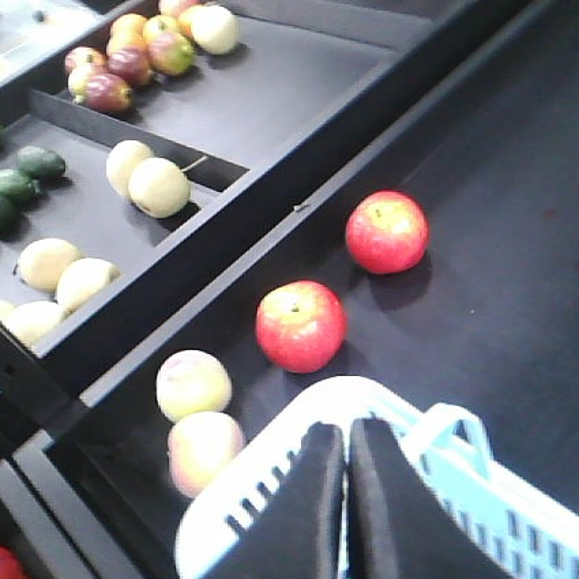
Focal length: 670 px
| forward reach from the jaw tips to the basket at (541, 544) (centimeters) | 24.1 |
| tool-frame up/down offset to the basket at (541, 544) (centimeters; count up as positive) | -23.2 |
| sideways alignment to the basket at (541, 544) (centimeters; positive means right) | 12.8 |
